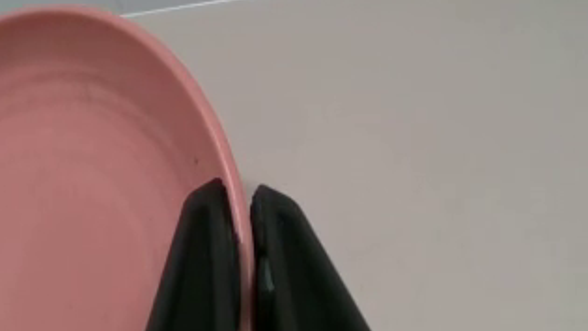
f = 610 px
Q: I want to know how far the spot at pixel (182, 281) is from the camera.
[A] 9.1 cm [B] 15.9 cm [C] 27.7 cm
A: A
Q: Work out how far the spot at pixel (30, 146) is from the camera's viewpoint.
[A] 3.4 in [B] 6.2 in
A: B
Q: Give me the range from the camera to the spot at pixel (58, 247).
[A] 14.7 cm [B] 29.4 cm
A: A
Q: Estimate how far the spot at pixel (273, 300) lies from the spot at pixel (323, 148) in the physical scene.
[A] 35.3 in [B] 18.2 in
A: B
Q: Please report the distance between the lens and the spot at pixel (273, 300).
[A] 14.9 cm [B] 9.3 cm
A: B
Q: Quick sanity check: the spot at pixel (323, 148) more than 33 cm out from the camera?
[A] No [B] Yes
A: B
